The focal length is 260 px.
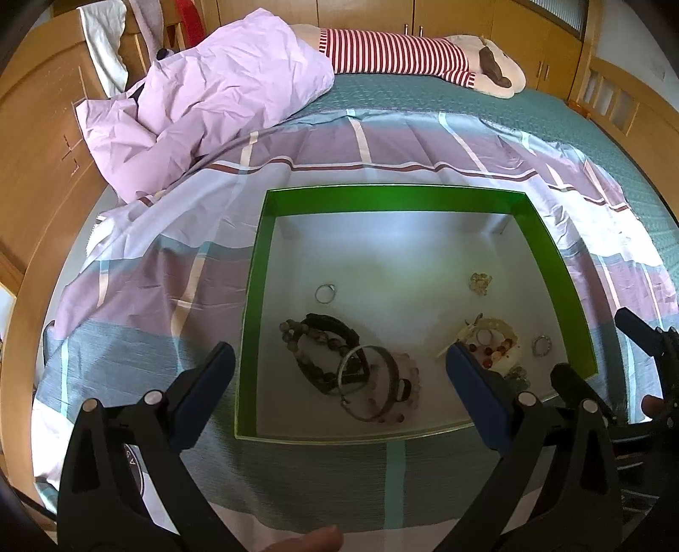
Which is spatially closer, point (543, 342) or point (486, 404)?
point (486, 404)

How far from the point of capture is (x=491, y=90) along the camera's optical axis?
23.48 inches

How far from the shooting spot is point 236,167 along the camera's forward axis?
1.176 feet

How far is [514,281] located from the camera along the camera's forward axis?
9.64 inches

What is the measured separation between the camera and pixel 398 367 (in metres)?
0.205

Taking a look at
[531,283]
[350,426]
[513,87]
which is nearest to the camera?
[350,426]

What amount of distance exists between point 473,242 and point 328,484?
0.288 m

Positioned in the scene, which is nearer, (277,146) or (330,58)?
(277,146)

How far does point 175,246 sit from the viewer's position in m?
0.275

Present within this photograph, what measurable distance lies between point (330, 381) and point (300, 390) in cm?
2.7

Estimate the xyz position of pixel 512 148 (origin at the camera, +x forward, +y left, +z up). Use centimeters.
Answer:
(39.6, -34.4, 24.4)

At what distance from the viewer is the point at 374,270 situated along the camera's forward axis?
10.24 inches

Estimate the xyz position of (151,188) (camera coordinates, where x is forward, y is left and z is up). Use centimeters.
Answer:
(31.2, 29.1, 12.8)

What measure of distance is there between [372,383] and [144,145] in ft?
1.566

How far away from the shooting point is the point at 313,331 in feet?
0.703

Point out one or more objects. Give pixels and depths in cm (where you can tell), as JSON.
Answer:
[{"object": "small sparkly ring", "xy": [541, 344]}, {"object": "metal bangle", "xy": [374, 381]}, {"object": "green box", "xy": [253, 297], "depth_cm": 18.0}, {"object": "dark bead bracelet", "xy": [316, 336]}, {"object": "small pale trinket", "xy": [479, 282], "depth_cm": 23.9}, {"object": "checked sheet", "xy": [169, 263], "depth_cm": 26.1}]

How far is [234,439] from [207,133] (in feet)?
1.427

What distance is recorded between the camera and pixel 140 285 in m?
0.240
